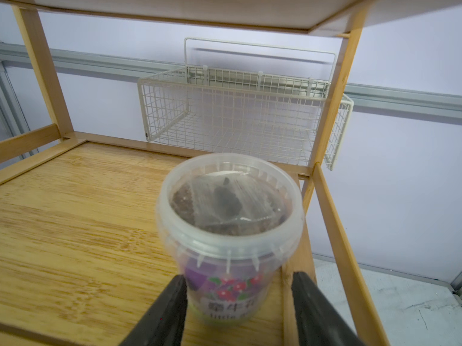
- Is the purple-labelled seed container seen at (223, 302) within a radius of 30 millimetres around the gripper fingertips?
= Yes
